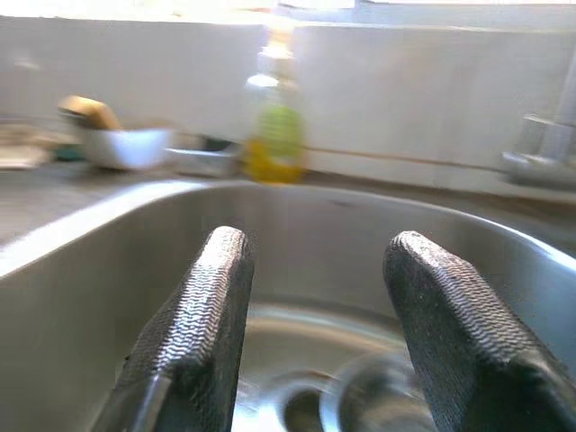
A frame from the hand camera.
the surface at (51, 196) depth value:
0.389 m
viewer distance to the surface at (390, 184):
0.481 m
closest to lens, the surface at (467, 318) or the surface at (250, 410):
the surface at (467, 318)
